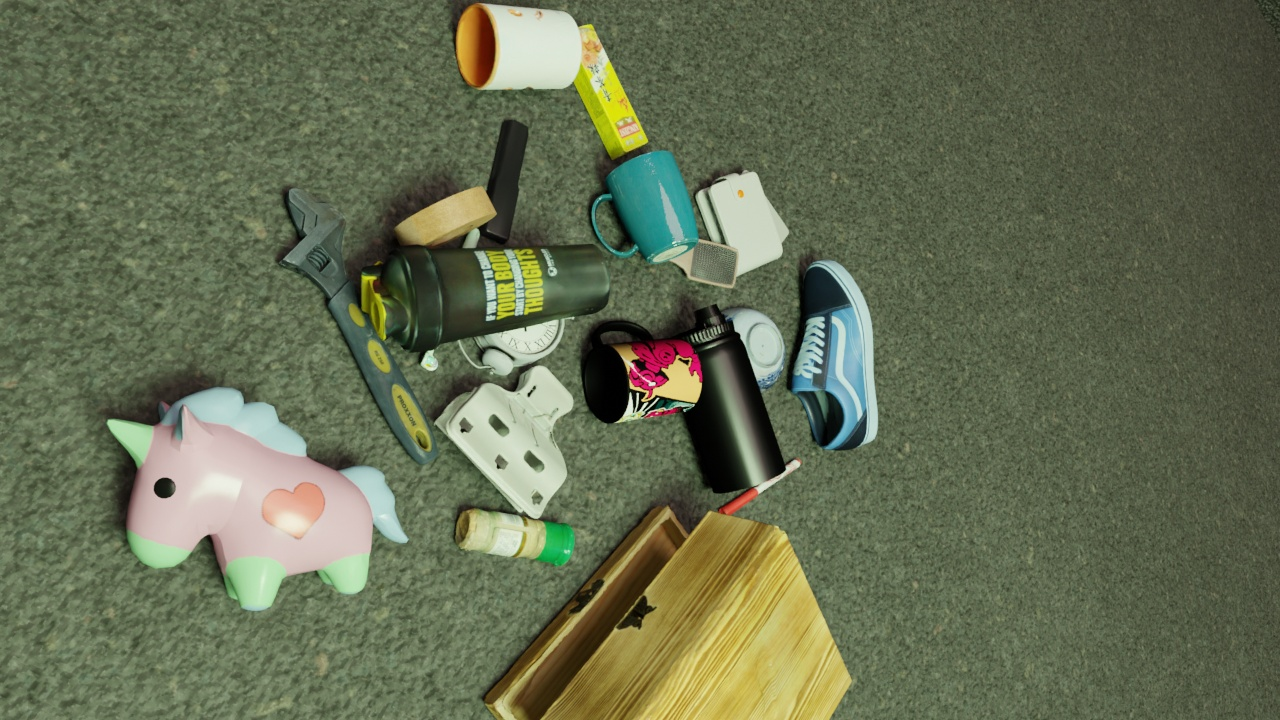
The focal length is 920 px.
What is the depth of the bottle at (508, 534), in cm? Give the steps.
Edge pixels: (455, 525), (574, 546)
True span parallel to the image plane ~ 11.5 cm
Apparent span = sqrt((574 - 455)**2 + (546 - 525)**2) = 121 px
Depth = focal length * true span / apparent span = 920 * 11.5 / 121 = 87.4 cm
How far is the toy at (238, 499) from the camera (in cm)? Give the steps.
Edge pixels: (125, 525), (401, 527)
True span parallel to the image plane ~ 21.9 cm
Apparent span = sqrt((401 - 125)**2 + (527 - 525)**2) = 276 px
Depth = focal length * true span / apparent span = 920 * 21.9 / 276 = 73.0 cm
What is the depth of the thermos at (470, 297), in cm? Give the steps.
Edge pixels: (360, 301), (609, 296)
True span parallel to the image plane ~ 22.9 cm
Apparent span = sqrt((609 - 360)**2 + (301 - 296)**2) = 249 px
Depth = focal length * true span / apparent span = 920 * 22.9 / 249 = 84.6 cm
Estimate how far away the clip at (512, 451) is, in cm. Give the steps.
Edge pixels: (451, 401), (548, 504)
True span parallel to the image plane ~ 13.7 cm
Apparent span = sqrt((548 - 451)**2 + (504 - 401)**2) = 141 px
Depth = focal length * true span / apparent span = 920 * 13.7 / 141 = 89.4 cm
